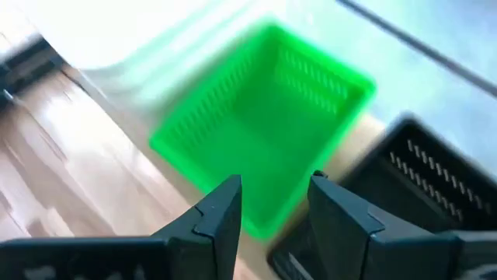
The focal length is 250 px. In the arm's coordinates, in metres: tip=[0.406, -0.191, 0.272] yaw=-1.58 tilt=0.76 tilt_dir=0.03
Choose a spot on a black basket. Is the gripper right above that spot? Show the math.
Black basket: at (435, 179)
Spot straight below the gripper: (272, 207)
Offset right in the image ≈ 0.139 m
Offset up in the image ≈ 0.028 m
Image right, in the arm's axes = (cos(yaw), sin(yaw)) = (cos(-1.58), sin(-1.58)) = (-0.009, -1.000)
Image up, in the arm's axes = (-sin(yaw), cos(yaw)) = (1.000, -0.009)
Move = offset right * image right + offset up * image up = 0.139 * (-0.009, -1.000) + 0.028 * (1.000, -0.009) = (0.027, -0.139) m
New position = tip + move = (0.406, -0.191) + (0.027, -0.139) = (0.433, -0.330) m
Length of the move = sqrt(0.027^2 + (-0.139)^2) = 0.142 m
Lined up (within 0.02 m)? 0.142 >= 0.02, so no
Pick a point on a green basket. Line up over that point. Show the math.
Green basket: at (264, 117)
Spot straight below the gripper: (272, 207)
Offset right in the image ≈ -0.004 m
Offset up in the image ≈ 0.102 m
Image right, in the arm's axes = (cos(yaw), sin(yaw)) = (cos(-1.58), sin(-1.58)) = (-0.009, -1.000)
Image up, in the arm's axes = (-sin(yaw), cos(yaw)) = (1.000, -0.009)
Move = offset right * image right + offset up * image up = -0.004 * (-0.009, -1.000) + 0.102 * (1.000, -0.009) = (0.102, 0.003) m
New position = tip + move = (0.406, -0.191) + (0.102, 0.003) = (0.508, -0.188) m
Length of the move = sqrt(0.102^2 + 0.003^2) = 0.102 m
Lined up to begin with (within 0.02 m)? 0.102 >= 0.02, so no
